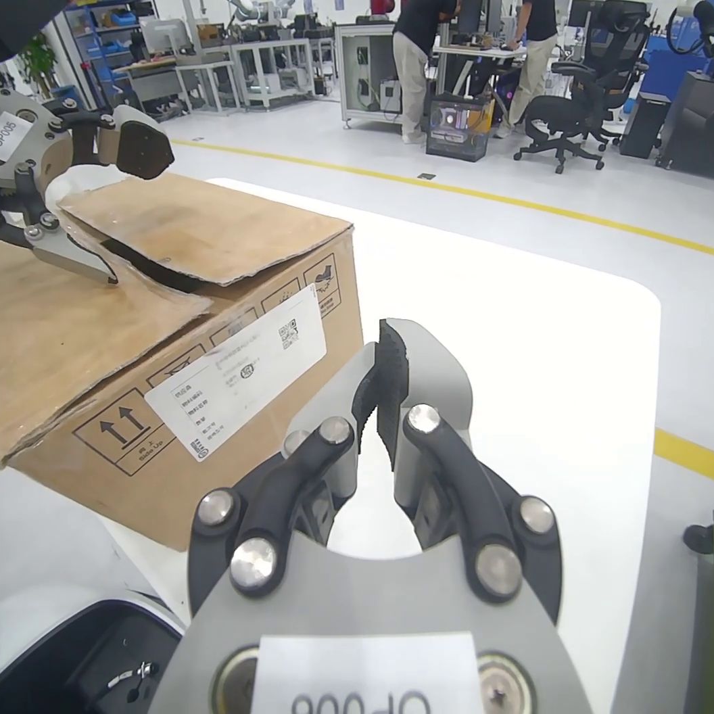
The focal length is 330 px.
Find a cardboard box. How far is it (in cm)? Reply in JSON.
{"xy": [138, 410], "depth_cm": 17.0}
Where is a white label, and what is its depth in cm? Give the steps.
Pixel: (210, 397)
Endpoints: (171, 429), (319, 311)
Apparent size = sqrt((319 - 171)^2 + (429 - 311)^2) = 189 px
True size ≈ 12.7 cm
Distance = focal length * true size / apparent size = 330 * 12.7 / 189 = 22.2 cm
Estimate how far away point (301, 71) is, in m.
4.30
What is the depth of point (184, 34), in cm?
381.8
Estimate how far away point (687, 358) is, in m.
1.16
